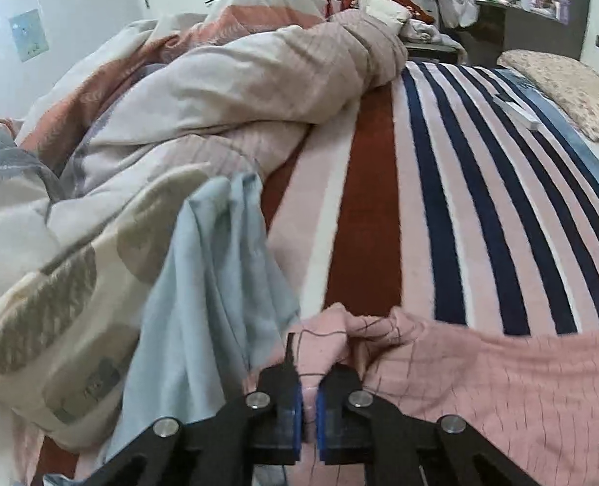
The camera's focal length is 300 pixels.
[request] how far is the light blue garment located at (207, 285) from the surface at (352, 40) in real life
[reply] 18.9 in.
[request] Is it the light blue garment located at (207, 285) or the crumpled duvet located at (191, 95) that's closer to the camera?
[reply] The light blue garment.
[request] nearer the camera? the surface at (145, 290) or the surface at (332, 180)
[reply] The surface at (145, 290).
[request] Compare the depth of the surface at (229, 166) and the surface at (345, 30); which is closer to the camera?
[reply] The surface at (229, 166).
